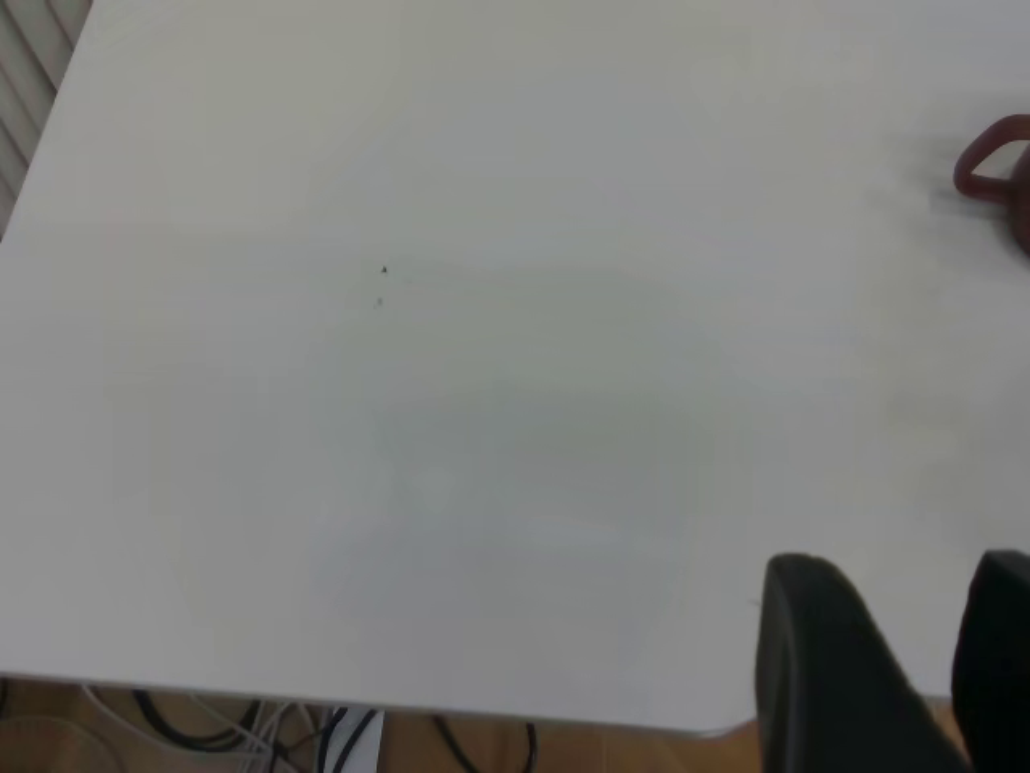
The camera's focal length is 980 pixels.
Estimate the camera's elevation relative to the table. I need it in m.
Approx. 0.470 m.
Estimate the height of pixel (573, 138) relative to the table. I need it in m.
Approx. 0.000 m.
